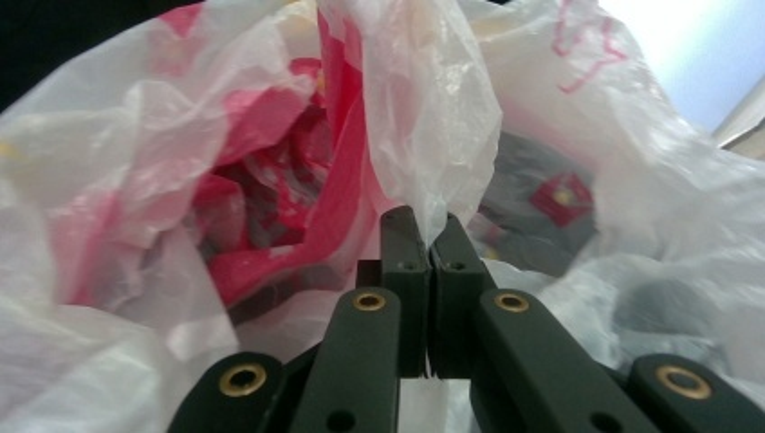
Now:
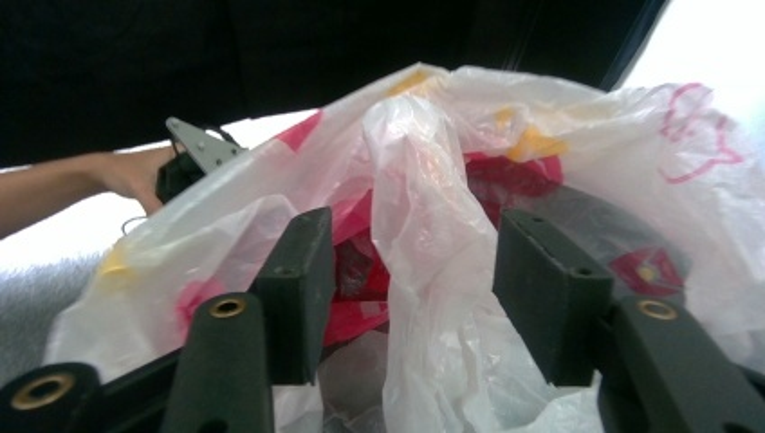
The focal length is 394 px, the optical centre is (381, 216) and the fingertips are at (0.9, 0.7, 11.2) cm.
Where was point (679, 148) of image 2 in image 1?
[571, 56]
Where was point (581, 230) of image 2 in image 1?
[501, 168]
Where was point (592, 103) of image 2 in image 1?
[490, 16]
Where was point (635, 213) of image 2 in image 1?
[542, 140]
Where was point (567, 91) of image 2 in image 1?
[467, 4]
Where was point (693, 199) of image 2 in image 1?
[588, 102]
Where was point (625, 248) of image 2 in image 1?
[540, 178]
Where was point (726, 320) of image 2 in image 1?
[631, 218]
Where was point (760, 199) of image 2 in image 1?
[643, 90]
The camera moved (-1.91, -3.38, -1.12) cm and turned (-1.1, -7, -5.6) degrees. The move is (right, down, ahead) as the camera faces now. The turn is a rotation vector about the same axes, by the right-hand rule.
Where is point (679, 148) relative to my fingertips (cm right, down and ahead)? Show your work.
Match in image 1: (571, 56)
Lens distortion: small
With the camera's turn undone = (571, 56) rotated by (1.1, 7, 5.6) degrees = (653, 58)
Shift in y = 58 - 148 = -90 px
Pixels from centre = 58 - 216 = -158 px
Depth = (focal length * move down - pixels from centre * move ahead) / shift = (394 * (-3.38) - (-158) * (-1.12)) / (-90) = (-1331.72 - 176.96) / (-90) = -1508.68 / (-90) = 16.8 cm
Right of the camera = (x - centre x) * depth / focal length = (679 - 381) * 16.8 / 394 = 12.7 cm
Down from the camera = (y - centre y) * depth / focal length = (148 - 216) * 16.8 / 394 = -2.9 cm
From the fingertips = (right, down, depth) - fingertips = (12.7, -2.9, 16.8) - (0.9, 0.7, 11.2) = (11.8, -3.6, 5.6) cm
If I closed now, would that point be between the fingertips? no
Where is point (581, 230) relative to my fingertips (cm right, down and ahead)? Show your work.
Match in image 1: (501, 168)
Lens distortion: small
With the camera's turn undone = (501, 168) rotated by (1.1, 7, 5.6) degrees = (561, 173)
Shift in y = 173 - 230 = -57 px
Pixels from centre = 173 - 216 = -43 px
Depth = (focal length * move down - pixels from centre * move ahead) / shift = (394 * (-3.38) - (-43) * (-1.12)) / (-57) = (-1331.72 - 48.16) / (-57) = -1379.88 / (-57) = 24.2 cm
Right of the camera = (x - centre x) * depth / focal length = (581 - 381) * 24.2 / 394 = 12.3 cm
Down from the camera = (y - centre y) * depth / focal length = (230 - 216) * 24.2 / 394 = 0.9 cm
From the fingertips = (right, down, depth) - fingertips = (12.3, 0.9, 24.2) - (0.9, 0.7, 11.2) = (11.4, 0.2, 13.0) cm
If I closed now, would that point be between the fingertips? no
